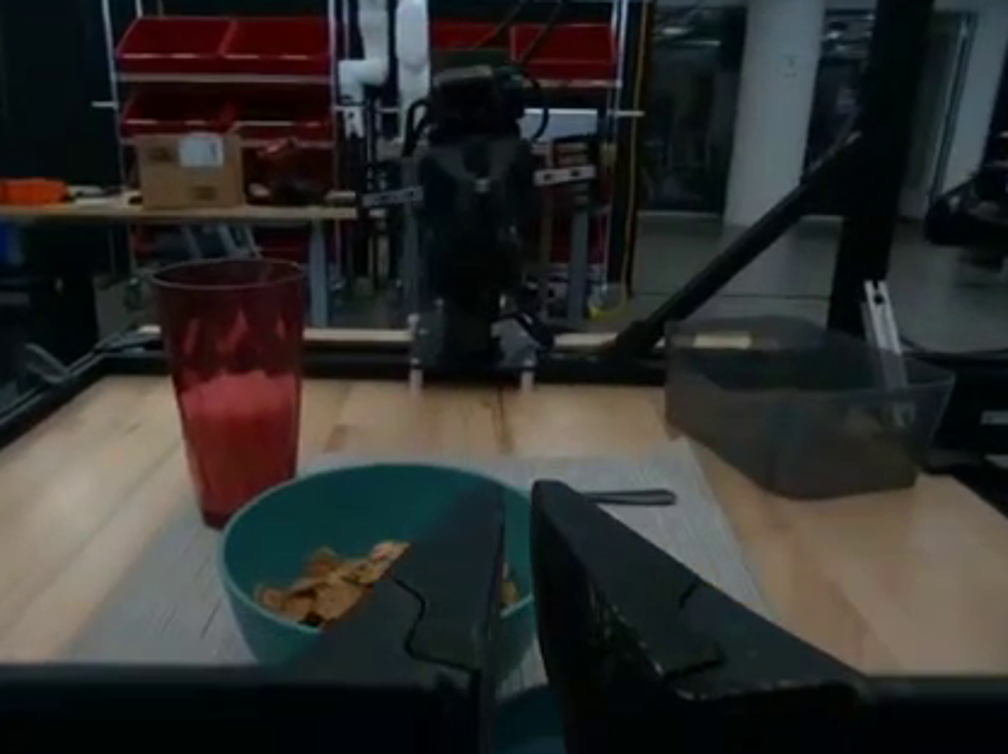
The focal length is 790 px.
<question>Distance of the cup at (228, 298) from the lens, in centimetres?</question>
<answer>about 43.4cm</answer>
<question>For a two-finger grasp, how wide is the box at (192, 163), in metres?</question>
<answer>about 0.252m</answer>
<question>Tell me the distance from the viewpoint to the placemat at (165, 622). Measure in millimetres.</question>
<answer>about 400mm</answer>
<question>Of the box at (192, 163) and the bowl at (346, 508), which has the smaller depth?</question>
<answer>the bowl</answer>
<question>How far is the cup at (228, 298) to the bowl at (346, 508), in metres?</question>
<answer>about 0.134m</answer>
